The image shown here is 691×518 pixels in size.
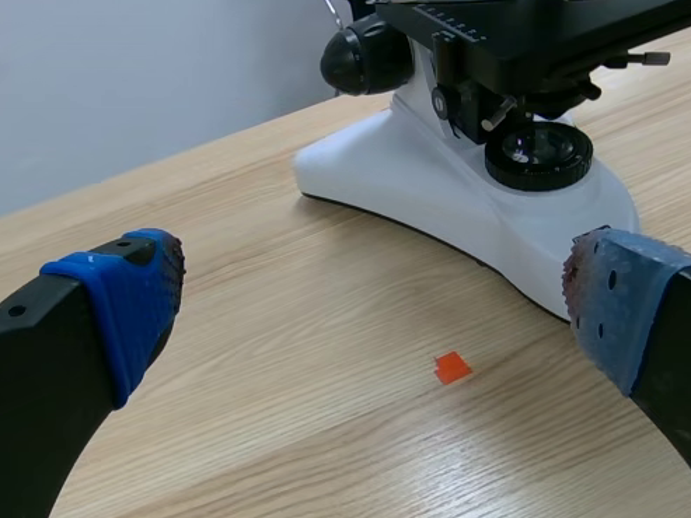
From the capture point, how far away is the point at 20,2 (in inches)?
38.45

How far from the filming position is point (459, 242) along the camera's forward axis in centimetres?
38.3

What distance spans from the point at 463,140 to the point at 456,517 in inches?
9.31

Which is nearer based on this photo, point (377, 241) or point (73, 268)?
point (73, 268)

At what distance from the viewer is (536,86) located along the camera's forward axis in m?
0.24

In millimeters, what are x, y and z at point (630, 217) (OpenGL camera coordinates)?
(166, 24, -326)

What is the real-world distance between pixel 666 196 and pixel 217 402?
1.160 ft

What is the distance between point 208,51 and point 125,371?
1.31m

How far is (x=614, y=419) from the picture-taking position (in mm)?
294

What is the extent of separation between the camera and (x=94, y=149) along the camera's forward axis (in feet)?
3.78

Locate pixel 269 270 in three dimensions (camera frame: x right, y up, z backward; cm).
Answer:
(-5.9, -0.9, -43.0)

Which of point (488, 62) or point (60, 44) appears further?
point (60, 44)

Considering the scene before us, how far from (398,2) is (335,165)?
0.528 ft

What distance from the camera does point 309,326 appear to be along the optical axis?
38.1 cm

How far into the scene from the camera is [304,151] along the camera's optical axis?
462 mm

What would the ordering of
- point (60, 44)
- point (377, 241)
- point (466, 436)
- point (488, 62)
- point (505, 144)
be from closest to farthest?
point (488, 62) → point (466, 436) → point (505, 144) → point (377, 241) → point (60, 44)

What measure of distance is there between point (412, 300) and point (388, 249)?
56 mm

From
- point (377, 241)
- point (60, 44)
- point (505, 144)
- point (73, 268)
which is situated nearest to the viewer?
point (73, 268)

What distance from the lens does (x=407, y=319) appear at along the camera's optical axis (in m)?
0.37

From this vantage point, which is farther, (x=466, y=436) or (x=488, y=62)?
(x=466, y=436)

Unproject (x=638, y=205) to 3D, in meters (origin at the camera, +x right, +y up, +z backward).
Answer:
(0.217, 0.040, -0.412)

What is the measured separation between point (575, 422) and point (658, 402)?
0.22 meters

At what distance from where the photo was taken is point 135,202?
0.54 m
